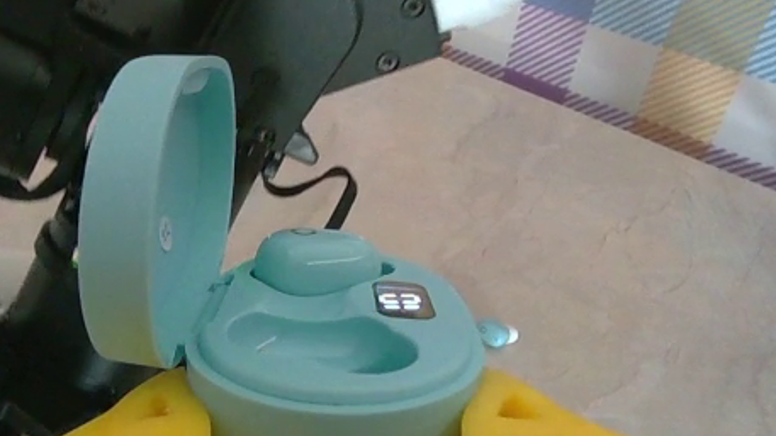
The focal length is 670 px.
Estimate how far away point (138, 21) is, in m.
0.19
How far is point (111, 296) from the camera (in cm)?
7.1
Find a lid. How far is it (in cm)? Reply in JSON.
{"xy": [160, 162], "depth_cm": 6.8}
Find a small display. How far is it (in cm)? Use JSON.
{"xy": [404, 301], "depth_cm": 9.8}
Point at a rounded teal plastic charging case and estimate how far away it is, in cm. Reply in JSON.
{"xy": [360, 345], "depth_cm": 9.0}
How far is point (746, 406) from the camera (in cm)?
42.2
